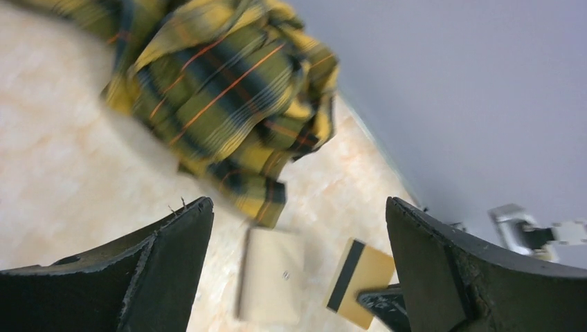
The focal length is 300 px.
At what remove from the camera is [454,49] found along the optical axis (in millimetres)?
461

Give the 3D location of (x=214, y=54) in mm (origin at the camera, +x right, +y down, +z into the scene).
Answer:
(-78, -103, 277)

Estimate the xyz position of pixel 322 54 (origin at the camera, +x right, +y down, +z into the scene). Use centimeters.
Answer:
(3.7, -16.9, 45.2)

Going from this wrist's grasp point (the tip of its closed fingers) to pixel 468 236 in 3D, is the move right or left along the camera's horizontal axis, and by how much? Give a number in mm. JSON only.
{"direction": "right", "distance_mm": 54}

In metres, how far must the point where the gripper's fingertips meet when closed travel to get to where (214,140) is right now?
0.17

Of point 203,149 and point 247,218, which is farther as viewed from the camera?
point 247,218

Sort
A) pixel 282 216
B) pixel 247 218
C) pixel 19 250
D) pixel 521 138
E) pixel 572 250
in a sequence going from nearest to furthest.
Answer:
1. pixel 19 250
2. pixel 247 218
3. pixel 282 216
4. pixel 521 138
5. pixel 572 250

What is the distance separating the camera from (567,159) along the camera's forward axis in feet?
1.47

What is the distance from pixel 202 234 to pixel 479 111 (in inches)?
20.02

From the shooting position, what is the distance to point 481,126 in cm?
50.0

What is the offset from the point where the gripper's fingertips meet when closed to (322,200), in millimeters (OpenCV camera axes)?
(37, 33, 306)

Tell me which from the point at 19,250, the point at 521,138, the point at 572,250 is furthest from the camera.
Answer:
the point at 572,250

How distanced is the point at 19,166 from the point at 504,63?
1.972 ft

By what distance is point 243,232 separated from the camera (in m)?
0.37

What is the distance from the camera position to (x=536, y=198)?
1.676 feet

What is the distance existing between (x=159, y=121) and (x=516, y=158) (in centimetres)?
54.1

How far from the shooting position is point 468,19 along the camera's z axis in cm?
42.8

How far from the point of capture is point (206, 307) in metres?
0.32

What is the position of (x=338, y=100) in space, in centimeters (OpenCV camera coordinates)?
(7.4, -11.9, 54.6)

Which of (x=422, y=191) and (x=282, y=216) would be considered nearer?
(x=282, y=216)

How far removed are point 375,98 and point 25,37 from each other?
1.712 feet

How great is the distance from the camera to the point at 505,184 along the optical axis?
53.0 cm

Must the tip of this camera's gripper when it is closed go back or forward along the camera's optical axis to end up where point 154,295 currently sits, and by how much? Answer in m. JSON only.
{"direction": "back", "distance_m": 0.060}

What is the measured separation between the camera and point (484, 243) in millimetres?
91

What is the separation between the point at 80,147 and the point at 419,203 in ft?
1.84

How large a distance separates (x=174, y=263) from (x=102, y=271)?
0.04 metres

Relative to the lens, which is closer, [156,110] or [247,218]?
[156,110]
